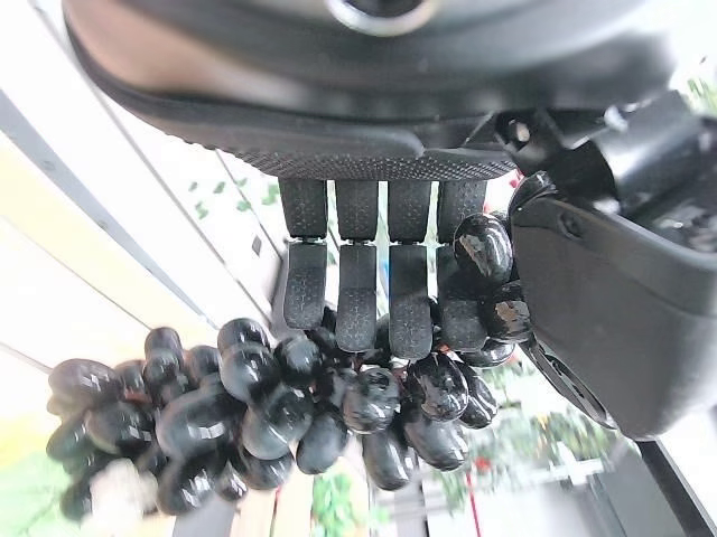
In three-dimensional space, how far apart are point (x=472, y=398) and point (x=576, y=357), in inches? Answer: 1.8
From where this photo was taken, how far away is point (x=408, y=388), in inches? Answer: 4.6
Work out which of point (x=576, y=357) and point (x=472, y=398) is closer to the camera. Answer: point (x=576, y=357)
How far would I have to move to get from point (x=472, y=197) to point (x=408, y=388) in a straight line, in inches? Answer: 2.7
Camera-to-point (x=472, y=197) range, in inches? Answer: 4.4
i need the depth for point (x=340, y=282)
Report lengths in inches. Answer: 5.2
